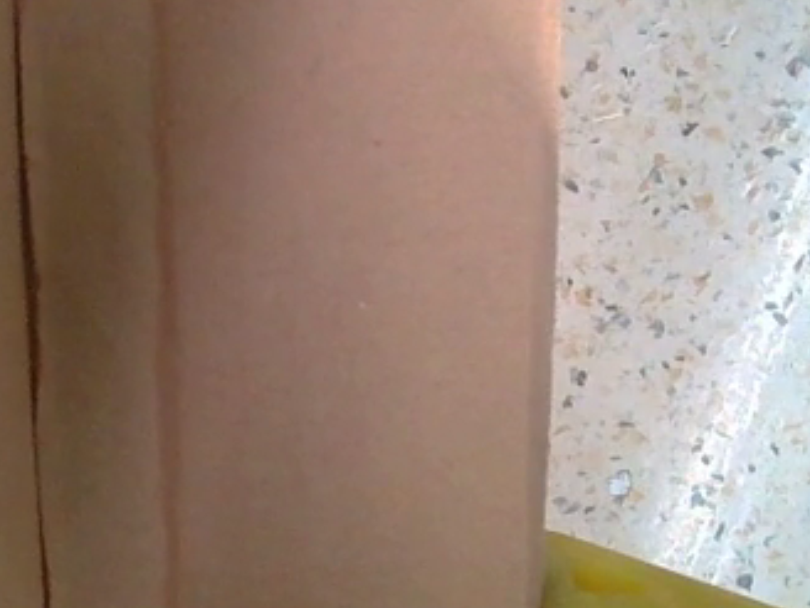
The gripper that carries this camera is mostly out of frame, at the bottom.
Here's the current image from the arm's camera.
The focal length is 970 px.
* **fingertip centering move for the box @ (240, 132):** left 0.004 metres; up 0.049 metres
* **the box @ (240, 132) depth from viewpoint:** 0.066 metres
